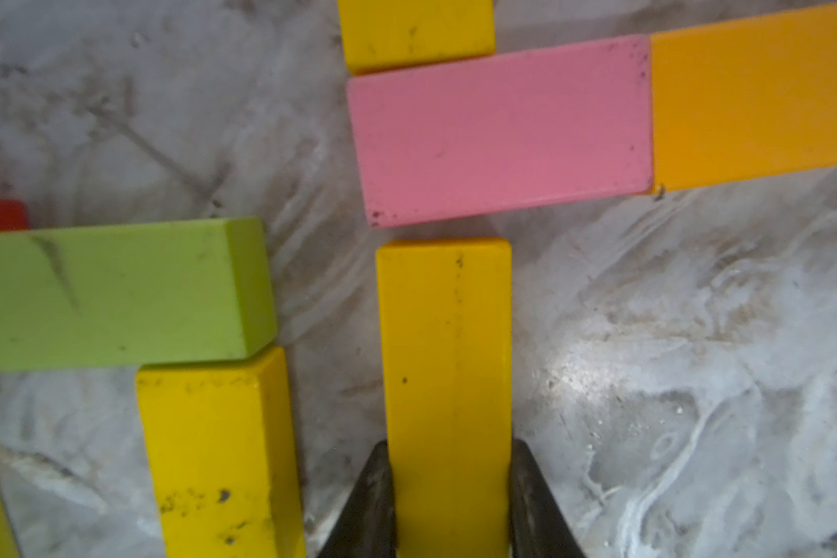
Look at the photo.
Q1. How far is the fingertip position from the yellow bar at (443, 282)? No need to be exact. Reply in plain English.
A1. The distance from the fingertips to the yellow bar at (443, 282) is 5 centimetres.

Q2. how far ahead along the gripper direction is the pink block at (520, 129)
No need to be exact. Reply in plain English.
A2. Projected onto the approach axis, the distance from the fingertips to the pink block at (520, 129) comes to 1 centimetre.

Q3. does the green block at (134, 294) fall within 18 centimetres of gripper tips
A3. Yes.

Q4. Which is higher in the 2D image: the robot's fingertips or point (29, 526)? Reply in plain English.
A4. The robot's fingertips are higher in the 2D image.

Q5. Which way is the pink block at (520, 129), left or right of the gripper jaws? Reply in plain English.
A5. To center on the pink block at (520, 129), the arm must translate right.

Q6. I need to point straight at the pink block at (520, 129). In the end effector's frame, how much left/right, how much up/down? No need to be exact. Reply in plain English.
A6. In the gripper frame, pointing the fingers straight at the pink block at (520, 129) calls for a shift of 1 centimetre right and 8 centimetres up.

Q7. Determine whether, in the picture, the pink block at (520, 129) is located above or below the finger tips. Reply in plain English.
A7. In the picture, the pink block at (520, 129) is above the finger tips.

